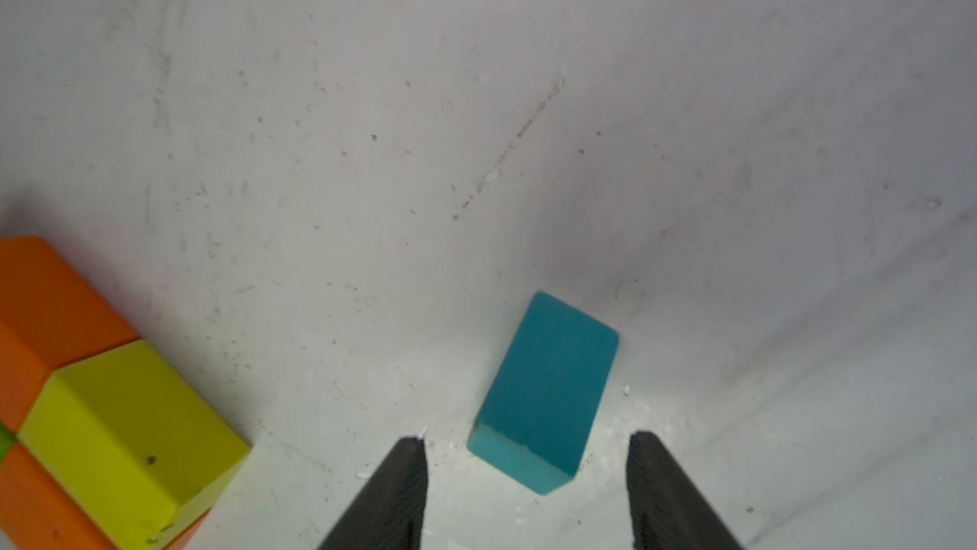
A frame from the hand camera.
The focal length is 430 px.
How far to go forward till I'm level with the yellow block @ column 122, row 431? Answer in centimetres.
3.1 centimetres in the pointing direction.

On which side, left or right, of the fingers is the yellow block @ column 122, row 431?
The yellow block @ column 122, row 431? left.

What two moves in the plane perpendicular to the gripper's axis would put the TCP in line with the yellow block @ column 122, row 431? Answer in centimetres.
It's 13.1 centimetres to the left and 3.3 centimetres down.

